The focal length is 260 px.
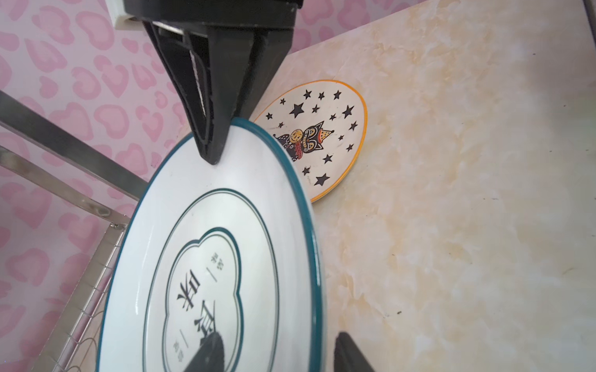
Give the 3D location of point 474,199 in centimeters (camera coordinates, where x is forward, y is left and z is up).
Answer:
(26.3, -16.5, -1.3)

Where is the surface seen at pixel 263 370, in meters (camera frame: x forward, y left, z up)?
(0.099, 0.014, -0.068)

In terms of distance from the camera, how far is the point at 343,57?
0.472 m

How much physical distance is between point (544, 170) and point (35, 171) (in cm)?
58.2

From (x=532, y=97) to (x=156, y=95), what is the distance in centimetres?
70.9

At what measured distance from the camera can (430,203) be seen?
0.280 m

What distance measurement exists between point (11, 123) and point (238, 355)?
0.754 ft

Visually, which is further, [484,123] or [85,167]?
[484,123]

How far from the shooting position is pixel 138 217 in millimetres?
200

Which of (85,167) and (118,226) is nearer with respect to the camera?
(85,167)

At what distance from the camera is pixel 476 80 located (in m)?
0.326

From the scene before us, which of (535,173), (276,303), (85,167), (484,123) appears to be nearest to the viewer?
(276,303)

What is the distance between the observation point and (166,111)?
670mm

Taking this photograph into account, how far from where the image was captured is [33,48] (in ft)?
1.486

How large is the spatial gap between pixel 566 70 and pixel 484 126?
8.2 centimetres

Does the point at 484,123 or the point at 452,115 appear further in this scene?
the point at 452,115

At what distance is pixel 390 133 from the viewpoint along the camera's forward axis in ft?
1.141

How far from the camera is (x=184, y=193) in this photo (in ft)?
0.586

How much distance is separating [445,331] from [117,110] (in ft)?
2.269

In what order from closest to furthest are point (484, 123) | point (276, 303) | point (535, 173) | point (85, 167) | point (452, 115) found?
1. point (276, 303)
2. point (85, 167)
3. point (535, 173)
4. point (484, 123)
5. point (452, 115)

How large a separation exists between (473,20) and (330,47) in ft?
0.718

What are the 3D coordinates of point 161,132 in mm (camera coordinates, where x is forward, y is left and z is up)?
(654, 357, 129)

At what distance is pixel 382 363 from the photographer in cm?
23.0
